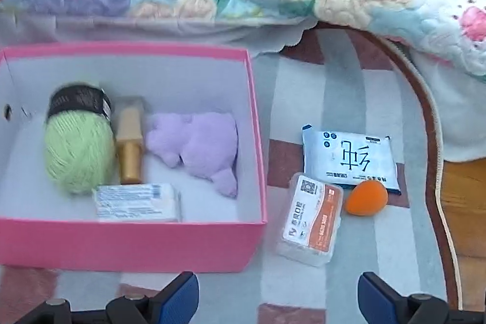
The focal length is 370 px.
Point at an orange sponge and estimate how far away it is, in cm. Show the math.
Location: (366, 196)
Edges: (366, 180), (366, 216)
Span in the image = 216 - 180 = 36 px
Real span ≈ 4.2 cm
Distance = focal length × real span / span in the image = 370 × 4.2 / 36 = 43.2 cm
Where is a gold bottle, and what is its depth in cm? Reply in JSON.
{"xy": [130, 147], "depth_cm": 36.3}
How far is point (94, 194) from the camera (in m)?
0.331
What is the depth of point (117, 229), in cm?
24.4
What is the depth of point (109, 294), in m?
0.309
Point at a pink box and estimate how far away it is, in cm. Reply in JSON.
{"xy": [100, 242], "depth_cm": 26.1}
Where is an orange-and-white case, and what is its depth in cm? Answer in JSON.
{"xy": [309, 225], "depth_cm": 36.2}
